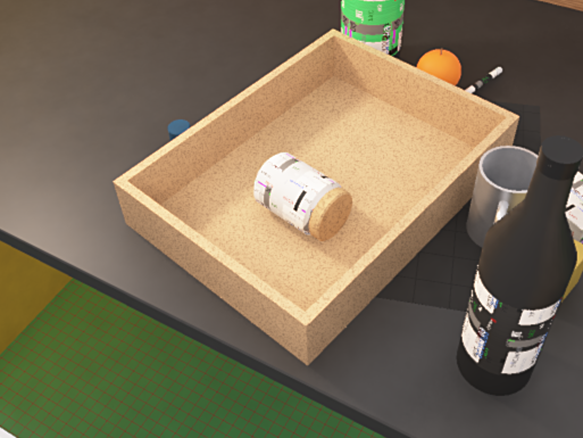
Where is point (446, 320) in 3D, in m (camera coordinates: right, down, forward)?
(0.167, 0.109, 0.787)

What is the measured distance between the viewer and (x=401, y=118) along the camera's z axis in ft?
3.283

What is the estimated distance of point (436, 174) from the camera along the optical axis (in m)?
0.927

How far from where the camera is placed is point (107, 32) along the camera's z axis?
1.173 m

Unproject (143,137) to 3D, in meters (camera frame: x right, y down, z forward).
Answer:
(-0.206, -0.114, 1.000)

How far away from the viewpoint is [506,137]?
88.8cm

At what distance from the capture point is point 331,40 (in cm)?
101.7

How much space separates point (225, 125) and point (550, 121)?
1.470 feet

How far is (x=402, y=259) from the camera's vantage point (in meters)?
0.820

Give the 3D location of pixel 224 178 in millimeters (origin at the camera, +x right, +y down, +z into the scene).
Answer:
(-87, -53, 937)

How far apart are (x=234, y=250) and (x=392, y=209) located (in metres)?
0.201

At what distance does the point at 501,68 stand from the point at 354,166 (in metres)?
0.300

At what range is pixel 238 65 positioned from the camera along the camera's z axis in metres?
1.101

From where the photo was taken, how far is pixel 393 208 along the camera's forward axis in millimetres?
891

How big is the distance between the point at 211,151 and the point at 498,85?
0.434m

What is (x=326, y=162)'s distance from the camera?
0.950m

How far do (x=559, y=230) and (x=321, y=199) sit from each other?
30.5 cm
